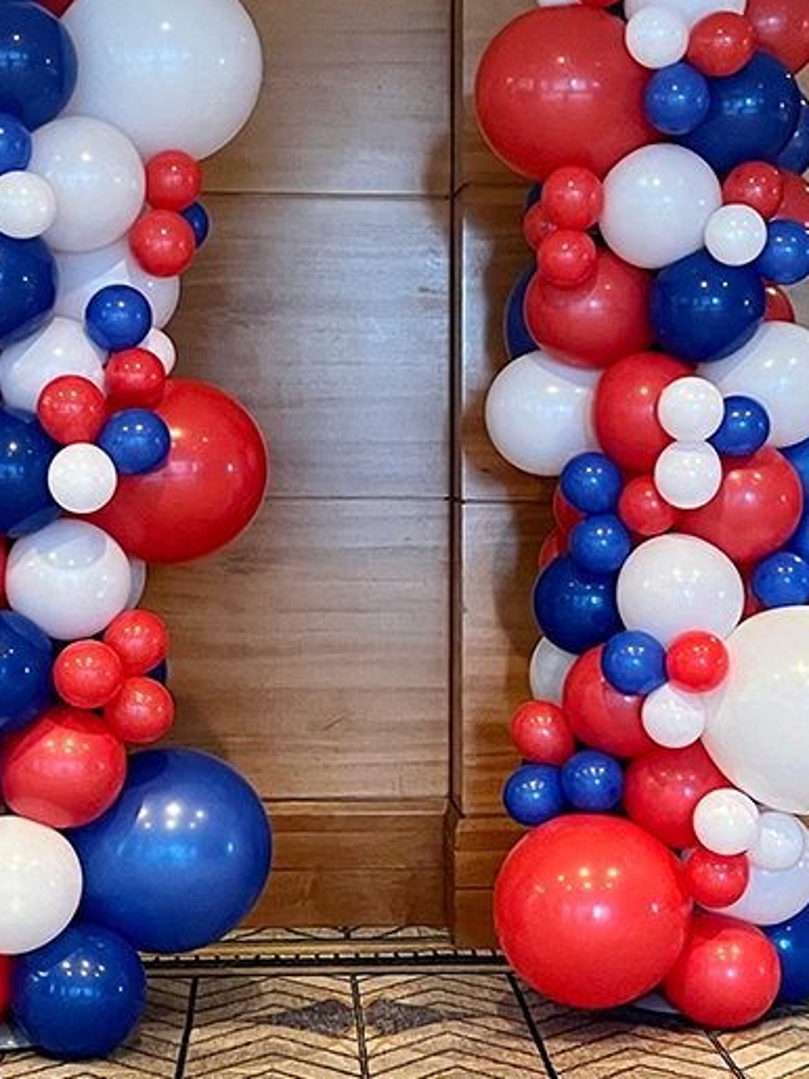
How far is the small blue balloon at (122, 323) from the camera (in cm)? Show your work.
Opposite edges: (117, 284), (117, 353)
Physical size ≈ 11.0 cm
Size in the image = 353 - 284 = 69 px
Focal length ≈ 1610 px
Depth = focal length × physical size / size in the image = 1610 × 11.0 / 69 = 256.7 cm
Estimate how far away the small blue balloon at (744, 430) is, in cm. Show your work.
Opposite edges: (738, 395), (738, 458)
Physical size ≈ 10.5 cm
Size in the image = 458 - 395 = 63 px
Depth = focal length × physical size / size in the image = 1610 × 10.5 / 63 = 268.3 cm
